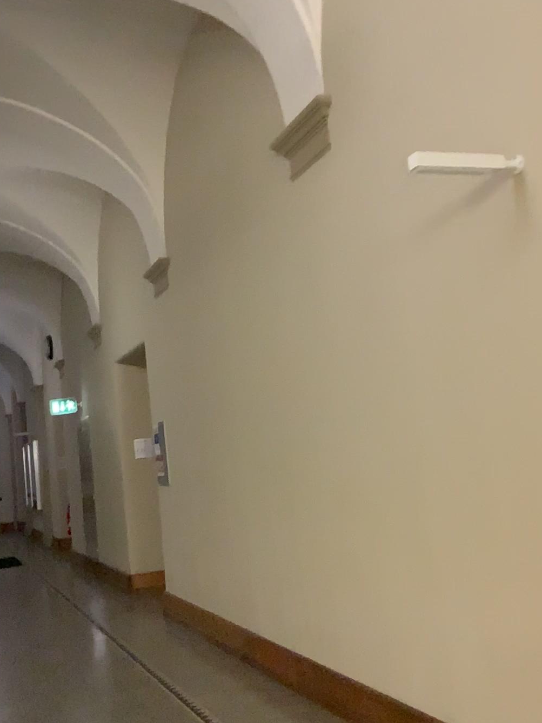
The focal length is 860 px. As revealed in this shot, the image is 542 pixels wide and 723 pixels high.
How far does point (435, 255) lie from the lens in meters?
3.65

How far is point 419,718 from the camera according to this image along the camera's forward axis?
13.0ft

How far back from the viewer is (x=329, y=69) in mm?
4455

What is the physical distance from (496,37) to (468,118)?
32 cm

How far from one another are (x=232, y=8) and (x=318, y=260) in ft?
5.01

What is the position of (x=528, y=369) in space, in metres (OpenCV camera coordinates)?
(0.93, 0.03, 3.13)

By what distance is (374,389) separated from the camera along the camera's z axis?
4.20m

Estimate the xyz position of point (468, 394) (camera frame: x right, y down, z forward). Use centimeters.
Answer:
(80, 13, 349)

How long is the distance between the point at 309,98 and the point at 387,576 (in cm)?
255

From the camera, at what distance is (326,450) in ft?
15.5

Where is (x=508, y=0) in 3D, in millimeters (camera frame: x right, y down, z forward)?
(857, -1301, 3085)

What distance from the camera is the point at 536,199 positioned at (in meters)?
3.03

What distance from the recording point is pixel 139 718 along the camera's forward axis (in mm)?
4882

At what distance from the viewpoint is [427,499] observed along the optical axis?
12.5ft

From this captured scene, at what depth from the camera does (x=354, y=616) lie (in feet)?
14.9
